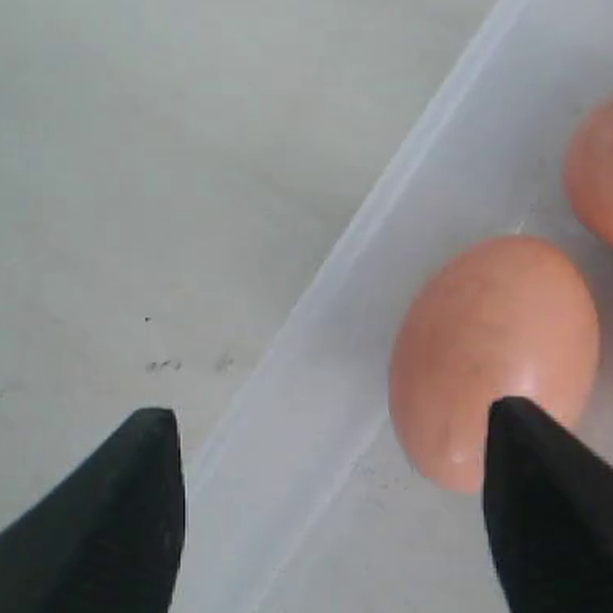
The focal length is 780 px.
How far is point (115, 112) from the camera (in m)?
0.31
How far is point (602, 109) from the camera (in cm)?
16.6
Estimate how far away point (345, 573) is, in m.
0.21
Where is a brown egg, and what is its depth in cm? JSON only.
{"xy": [498, 359], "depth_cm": 15.7}
